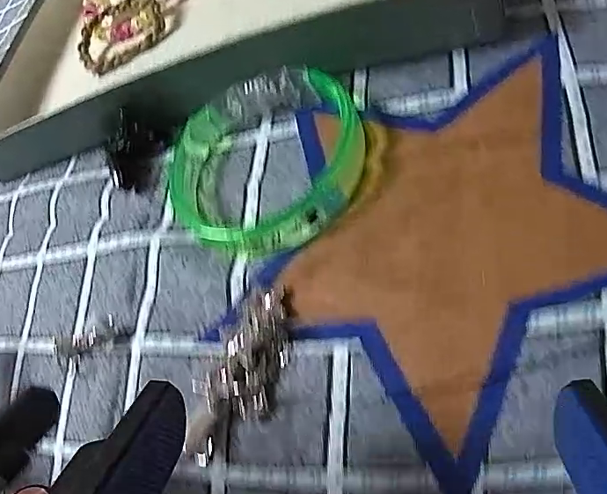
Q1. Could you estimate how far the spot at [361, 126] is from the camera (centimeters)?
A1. 18.7 centimeters.

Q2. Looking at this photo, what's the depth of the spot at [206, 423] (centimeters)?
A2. 16.6 centimeters.

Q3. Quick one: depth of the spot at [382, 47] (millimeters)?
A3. 193 millimeters.

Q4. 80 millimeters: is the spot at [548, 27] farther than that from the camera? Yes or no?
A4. Yes.

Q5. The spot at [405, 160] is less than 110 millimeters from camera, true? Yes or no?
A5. No.

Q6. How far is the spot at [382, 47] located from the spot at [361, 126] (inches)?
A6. 1.4 inches.

